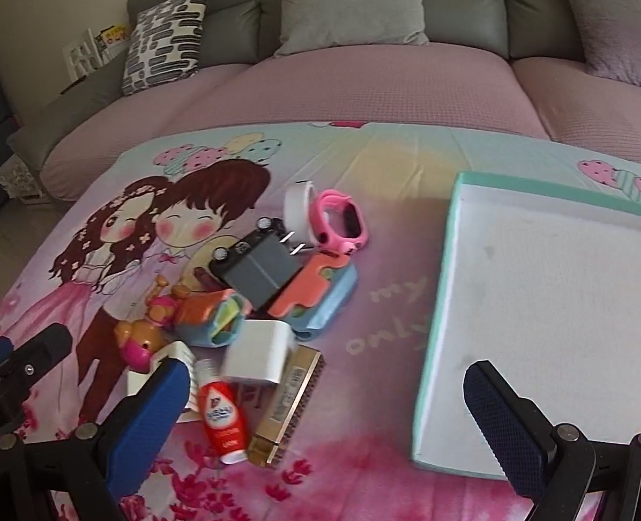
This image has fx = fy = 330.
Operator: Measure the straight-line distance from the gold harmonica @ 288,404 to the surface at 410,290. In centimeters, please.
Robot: ~11.8 cm
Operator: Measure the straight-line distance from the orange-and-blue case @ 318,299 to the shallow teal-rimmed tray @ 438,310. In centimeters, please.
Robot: ~8.2 cm
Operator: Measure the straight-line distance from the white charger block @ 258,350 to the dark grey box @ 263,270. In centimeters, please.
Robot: ~6.1 cm
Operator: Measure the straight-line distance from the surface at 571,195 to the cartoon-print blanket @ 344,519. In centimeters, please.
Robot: ~29.7 cm
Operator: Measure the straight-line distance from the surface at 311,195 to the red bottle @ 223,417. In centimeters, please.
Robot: ~18.3 cm
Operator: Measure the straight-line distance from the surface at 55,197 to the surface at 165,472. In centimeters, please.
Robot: ~131.9 cm
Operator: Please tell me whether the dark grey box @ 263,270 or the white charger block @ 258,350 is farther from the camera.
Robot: The dark grey box
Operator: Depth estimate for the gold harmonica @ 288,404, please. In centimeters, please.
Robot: ~17.8 cm
